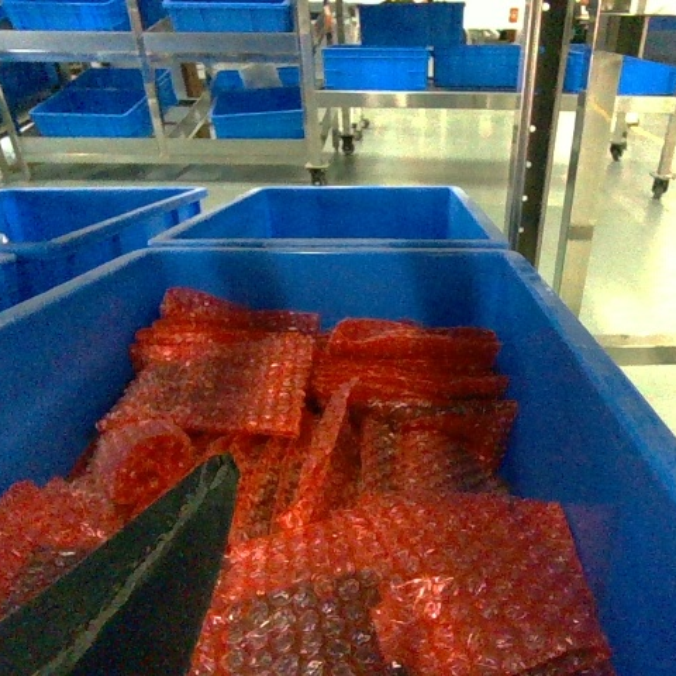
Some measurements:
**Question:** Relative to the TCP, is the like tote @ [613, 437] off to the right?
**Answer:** yes

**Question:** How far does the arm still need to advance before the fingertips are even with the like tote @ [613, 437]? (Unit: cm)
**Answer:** 10.8 cm

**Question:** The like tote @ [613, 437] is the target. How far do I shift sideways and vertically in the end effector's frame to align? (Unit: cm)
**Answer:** right: 7.2 cm, then down: 7.6 cm

